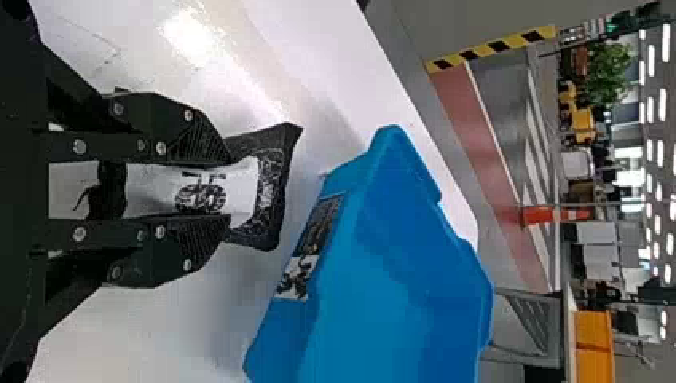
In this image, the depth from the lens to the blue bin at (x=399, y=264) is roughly 41.7 cm.
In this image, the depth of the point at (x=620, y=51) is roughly 866.1 cm.
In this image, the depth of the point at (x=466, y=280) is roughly 42.1 cm.
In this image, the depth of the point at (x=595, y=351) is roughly 173.6 cm.
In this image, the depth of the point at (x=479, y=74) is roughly 363.8 cm.
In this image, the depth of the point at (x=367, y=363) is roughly 35.7 cm.
